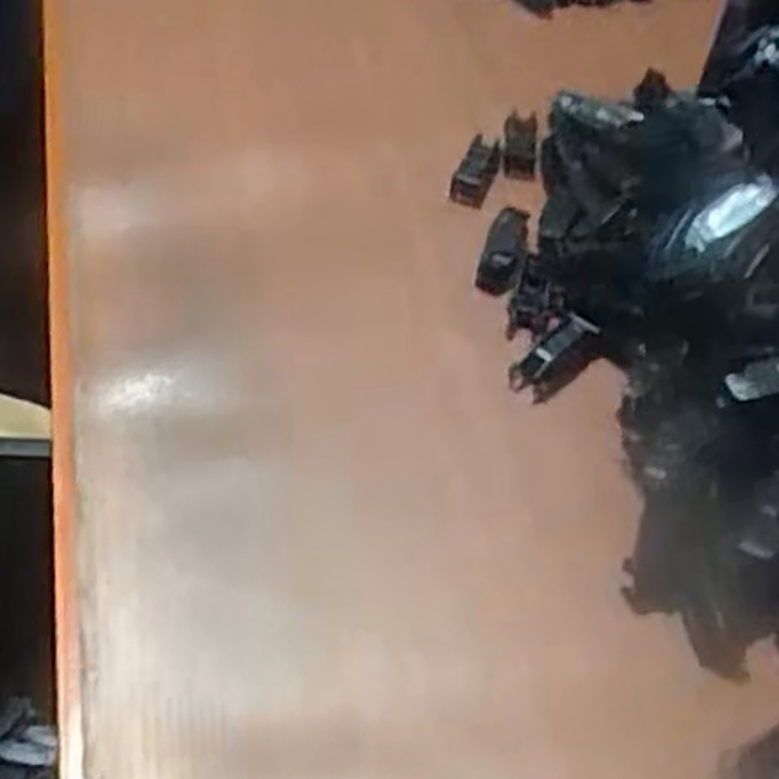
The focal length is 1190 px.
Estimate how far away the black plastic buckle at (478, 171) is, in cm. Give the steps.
Opposite edges: (495, 139), (462, 205)
Physical size: about 3.9 cm
Size in the image = sqrt((495 - 462)^2 + (205 - 139)^2) = 74 px
Depth = focal length * physical size / size in the image = 1190 * 3.9 / 74 = 62.7 cm
